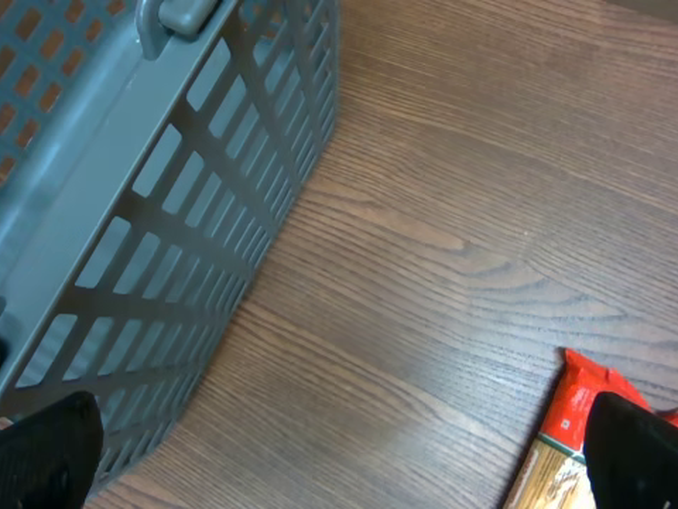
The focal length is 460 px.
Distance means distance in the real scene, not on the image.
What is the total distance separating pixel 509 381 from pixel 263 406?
0.19 metres

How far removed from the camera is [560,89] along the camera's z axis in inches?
15.46

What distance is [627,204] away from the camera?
0.37 m

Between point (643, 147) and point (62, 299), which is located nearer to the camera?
point (62, 299)

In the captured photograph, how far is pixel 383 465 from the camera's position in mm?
348

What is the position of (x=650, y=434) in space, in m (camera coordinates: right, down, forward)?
(0.049, 0.029, 0.072)

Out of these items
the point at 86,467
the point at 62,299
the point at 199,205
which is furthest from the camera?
the point at 199,205

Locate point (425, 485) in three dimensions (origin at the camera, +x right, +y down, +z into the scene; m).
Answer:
(0.065, 0.173, 0.342)

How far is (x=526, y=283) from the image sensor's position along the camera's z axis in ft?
1.19

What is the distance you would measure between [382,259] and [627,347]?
19.8 cm

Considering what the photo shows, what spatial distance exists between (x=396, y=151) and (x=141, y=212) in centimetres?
27.0

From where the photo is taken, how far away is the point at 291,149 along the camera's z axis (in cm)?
29.7

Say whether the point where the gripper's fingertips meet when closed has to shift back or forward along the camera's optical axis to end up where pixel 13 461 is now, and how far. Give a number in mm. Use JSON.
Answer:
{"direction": "back", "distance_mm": 25}

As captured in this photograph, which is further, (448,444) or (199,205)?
(448,444)

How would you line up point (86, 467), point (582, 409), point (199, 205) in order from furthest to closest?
point (582, 409)
point (199, 205)
point (86, 467)

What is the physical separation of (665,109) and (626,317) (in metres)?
0.18

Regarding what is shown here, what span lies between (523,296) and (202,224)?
25.9 cm

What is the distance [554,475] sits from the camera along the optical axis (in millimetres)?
308

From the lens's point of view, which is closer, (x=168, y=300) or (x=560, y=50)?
(x=168, y=300)

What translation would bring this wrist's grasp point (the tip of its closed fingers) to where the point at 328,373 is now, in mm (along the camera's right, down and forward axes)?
(-7, 61, 271)

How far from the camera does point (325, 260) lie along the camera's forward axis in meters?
0.38

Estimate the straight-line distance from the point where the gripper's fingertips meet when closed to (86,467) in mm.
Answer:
50

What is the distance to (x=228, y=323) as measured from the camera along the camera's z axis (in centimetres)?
35.9

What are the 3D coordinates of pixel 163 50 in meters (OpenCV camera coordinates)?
(-0.055, -0.064, 0.143)

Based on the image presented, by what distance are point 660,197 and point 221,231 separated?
0.34 metres

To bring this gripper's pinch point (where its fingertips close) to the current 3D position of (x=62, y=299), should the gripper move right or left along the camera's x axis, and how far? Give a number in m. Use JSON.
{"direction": "left", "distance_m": 0.078}

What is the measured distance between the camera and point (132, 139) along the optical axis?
0.449ft
